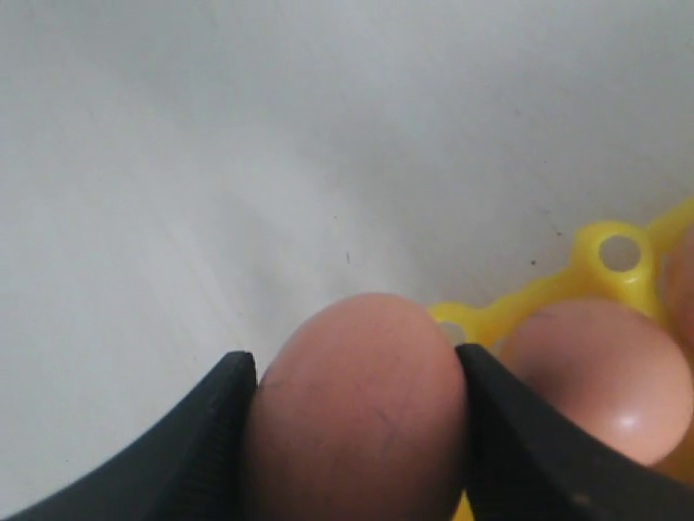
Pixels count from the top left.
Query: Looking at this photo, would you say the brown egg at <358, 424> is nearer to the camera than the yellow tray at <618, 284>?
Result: Yep.
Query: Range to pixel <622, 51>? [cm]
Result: ~19.1 centimeters.
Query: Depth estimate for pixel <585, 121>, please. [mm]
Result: ~189 millimeters.
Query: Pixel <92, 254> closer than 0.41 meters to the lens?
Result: Yep.
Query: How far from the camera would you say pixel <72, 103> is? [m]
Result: ~0.255 meters.
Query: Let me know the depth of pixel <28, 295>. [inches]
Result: ~9.3 inches.
